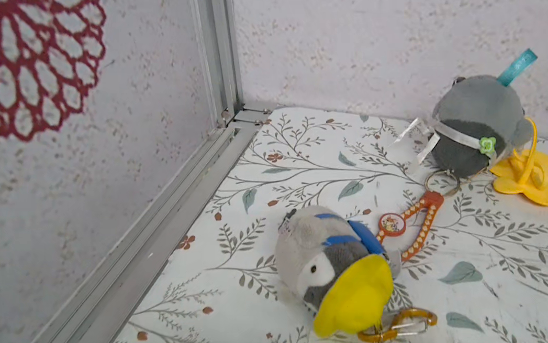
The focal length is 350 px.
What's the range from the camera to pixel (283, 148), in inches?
15.2
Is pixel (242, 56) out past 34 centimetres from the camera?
yes
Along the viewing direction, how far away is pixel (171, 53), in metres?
0.410
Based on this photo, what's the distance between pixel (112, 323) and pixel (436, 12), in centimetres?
41.6
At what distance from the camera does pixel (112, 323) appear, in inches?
9.3
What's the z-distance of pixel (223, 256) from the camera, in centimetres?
27.0
